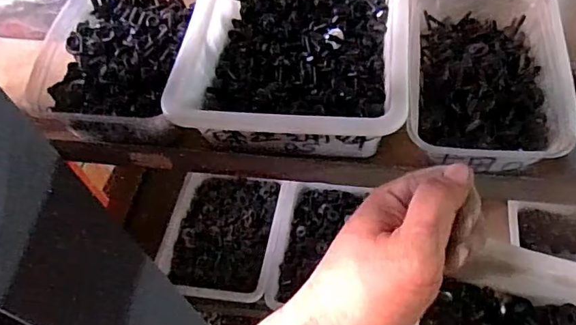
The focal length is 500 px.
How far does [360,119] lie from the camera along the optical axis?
14.31 inches

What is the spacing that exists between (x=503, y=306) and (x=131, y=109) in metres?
0.31

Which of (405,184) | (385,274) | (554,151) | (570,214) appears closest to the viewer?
(385,274)

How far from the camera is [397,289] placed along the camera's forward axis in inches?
10.17

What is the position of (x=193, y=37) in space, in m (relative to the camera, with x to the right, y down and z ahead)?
(-0.074, -0.100, 0.407)

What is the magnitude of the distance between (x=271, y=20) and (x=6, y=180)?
0.25 metres

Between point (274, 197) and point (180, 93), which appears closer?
point (180, 93)

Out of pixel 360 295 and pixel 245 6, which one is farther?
pixel 245 6

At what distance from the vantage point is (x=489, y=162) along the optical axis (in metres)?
0.34

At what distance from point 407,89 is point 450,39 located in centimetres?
9.3

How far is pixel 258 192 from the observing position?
88.8 centimetres

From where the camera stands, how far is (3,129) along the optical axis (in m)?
0.39

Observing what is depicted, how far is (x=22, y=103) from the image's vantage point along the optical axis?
1.309ft

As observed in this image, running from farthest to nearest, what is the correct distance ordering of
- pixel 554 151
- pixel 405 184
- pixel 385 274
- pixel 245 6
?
1. pixel 245 6
2. pixel 554 151
3. pixel 405 184
4. pixel 385 274

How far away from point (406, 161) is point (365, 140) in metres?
0.04

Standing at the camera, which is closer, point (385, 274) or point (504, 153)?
point (385, 274)

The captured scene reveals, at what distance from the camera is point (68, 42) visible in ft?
1.46

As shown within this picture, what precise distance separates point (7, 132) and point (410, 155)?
301 millimetres

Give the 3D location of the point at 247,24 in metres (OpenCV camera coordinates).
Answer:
(-0.036, -0.128, 0.469)

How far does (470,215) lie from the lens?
0.911 ft

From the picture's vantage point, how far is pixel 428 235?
0.843 feet

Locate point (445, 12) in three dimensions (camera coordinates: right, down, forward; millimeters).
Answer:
(159, -151, 488)

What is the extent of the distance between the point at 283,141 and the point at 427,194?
15.2 cm
